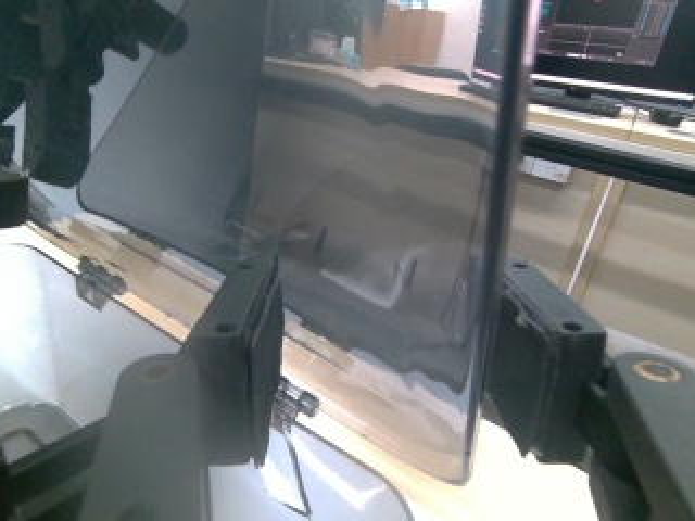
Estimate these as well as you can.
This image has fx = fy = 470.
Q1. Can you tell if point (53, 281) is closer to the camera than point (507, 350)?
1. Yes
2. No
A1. 2

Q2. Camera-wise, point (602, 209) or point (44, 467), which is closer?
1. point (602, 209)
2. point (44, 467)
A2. 2

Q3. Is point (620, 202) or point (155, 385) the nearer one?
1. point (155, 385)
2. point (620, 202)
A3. 1

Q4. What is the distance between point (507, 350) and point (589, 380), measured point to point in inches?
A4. 0.6in

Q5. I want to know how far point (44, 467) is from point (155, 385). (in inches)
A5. 0.6in

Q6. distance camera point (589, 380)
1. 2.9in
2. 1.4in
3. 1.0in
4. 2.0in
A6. 1

